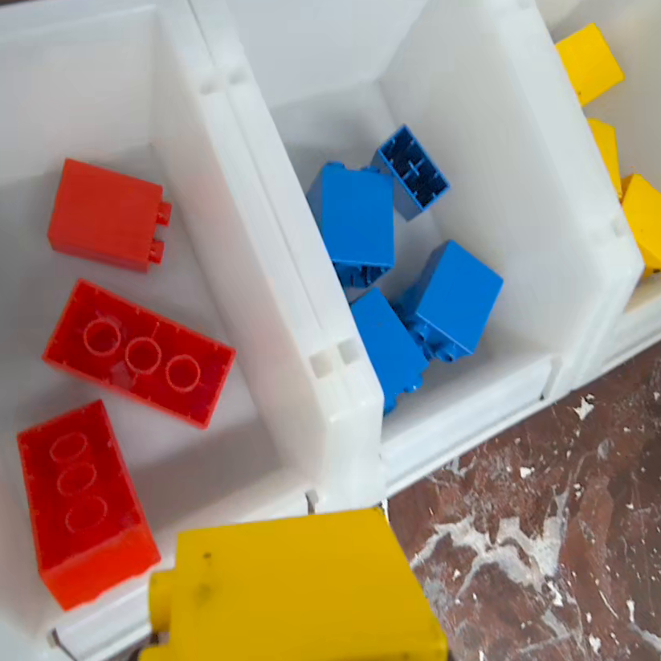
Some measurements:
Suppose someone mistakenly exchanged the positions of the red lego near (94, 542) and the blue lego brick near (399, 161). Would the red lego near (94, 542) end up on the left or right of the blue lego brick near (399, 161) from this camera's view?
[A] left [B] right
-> B
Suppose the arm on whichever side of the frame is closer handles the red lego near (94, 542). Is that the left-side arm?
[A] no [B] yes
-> B
